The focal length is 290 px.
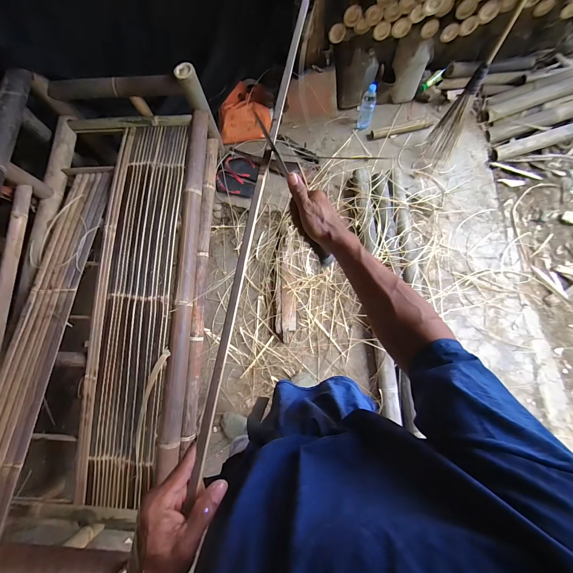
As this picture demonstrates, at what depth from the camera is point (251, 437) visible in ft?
1.434

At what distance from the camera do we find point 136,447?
96.0 centimetres

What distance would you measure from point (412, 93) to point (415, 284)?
37.09 inches

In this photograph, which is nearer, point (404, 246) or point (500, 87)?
point (404, 246)

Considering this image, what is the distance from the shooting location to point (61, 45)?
1.258 metres

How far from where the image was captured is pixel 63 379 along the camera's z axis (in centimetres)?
128.9

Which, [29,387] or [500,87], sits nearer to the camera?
[29,387]

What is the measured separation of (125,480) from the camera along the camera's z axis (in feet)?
3.097

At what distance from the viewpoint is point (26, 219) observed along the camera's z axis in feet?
3.425

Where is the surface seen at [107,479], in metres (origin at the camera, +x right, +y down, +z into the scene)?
(-0.598, 0.643, 0.953)

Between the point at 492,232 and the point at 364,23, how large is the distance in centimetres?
102.1

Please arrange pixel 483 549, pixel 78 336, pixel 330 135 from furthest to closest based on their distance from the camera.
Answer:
pixel 330 135 > pixel 78 336 > pixel 483 549

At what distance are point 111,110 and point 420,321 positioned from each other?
5.906 feet

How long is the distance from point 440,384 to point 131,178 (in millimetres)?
1260

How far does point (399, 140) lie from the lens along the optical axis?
4.607ft

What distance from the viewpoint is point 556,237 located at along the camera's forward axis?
132.7cm

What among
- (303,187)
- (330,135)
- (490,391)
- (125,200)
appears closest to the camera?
(490,391)

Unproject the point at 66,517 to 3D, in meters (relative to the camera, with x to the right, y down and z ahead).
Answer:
(-0.746, 0.784, 0.970)

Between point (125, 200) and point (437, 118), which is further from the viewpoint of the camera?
point (437, 118)

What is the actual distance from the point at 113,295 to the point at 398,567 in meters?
1.127

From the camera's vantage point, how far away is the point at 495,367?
3.780 ft

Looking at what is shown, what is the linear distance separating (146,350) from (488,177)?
1.705 meters

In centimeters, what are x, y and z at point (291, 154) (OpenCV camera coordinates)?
(2.5, -65.4, 141.9)
